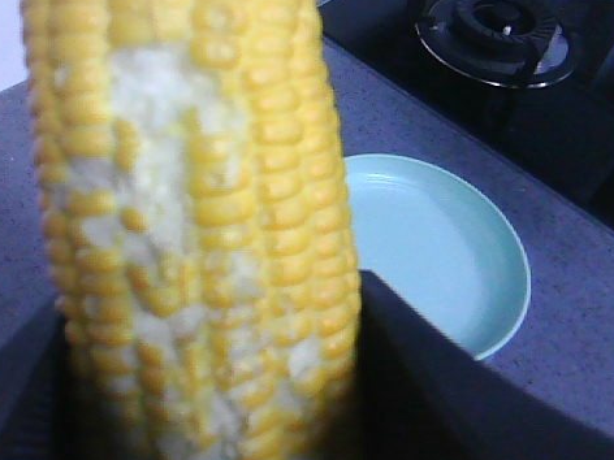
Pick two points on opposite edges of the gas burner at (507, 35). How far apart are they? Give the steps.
Physical size ≈ 17.6 cm
Opposite edges: (419, 35), (574, 35)
Size in the image = 574 - 419 = 155 px
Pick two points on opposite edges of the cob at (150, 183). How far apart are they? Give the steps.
Physical size ≈ 4.5 cm
Opposite edges: (42, 195), (342, 162)
Size in the image = √((342 - 42)² + (195 - 162)²) = 302 px
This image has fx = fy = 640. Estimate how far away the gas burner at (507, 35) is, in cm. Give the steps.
Distance from the camera = focal length · physical size / size in the image = 640 · 17.6 / 155 = 72.7 cm
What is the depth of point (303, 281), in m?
0.092
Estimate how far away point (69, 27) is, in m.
0.086
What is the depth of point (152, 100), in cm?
8.5
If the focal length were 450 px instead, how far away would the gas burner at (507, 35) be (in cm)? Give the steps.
Distance from the camera = focal length · physical size / size in the image = 450 · 17.6 / 155 = 51.1 cm
